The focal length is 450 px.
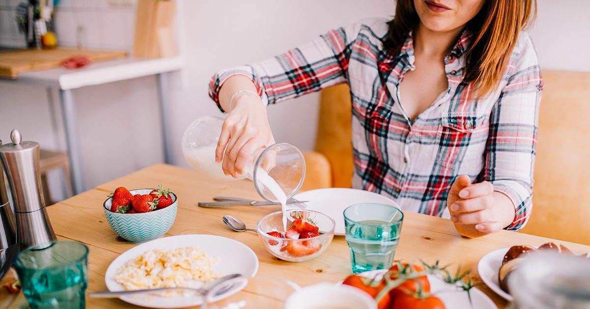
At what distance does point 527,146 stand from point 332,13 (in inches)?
41.7

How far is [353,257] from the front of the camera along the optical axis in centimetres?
73

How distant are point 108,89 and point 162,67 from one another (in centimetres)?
57

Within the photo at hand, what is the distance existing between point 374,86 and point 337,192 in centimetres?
39

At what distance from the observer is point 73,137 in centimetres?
197

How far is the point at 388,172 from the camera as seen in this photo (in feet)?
4.46

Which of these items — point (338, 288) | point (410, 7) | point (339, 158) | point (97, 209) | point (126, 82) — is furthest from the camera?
point (126, 82)

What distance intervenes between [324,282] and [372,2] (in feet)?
4.45

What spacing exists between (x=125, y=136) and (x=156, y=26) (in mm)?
801

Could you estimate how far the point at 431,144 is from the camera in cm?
126

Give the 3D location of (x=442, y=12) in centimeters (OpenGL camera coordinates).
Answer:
(36, 35, -110)

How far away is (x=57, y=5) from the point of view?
109 inches

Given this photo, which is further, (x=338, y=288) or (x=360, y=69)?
(x=360, y=69)

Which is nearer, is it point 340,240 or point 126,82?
point 340,240

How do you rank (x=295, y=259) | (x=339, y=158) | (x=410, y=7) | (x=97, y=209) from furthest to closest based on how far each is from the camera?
(x=339, y=158)
(x=410, y=7)
(x=97, y=209)
(x=295, y=259)

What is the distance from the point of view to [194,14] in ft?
7.63

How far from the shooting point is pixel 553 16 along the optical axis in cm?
150

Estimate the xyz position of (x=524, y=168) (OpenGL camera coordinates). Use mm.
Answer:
(546, -33, -1080)

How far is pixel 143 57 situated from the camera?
2432 millimetres

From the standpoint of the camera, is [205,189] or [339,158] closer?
[205,189]

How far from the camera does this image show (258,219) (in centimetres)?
97

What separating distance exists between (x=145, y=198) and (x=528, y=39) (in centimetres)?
106

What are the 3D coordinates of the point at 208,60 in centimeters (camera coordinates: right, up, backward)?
(-45, 48, -235)
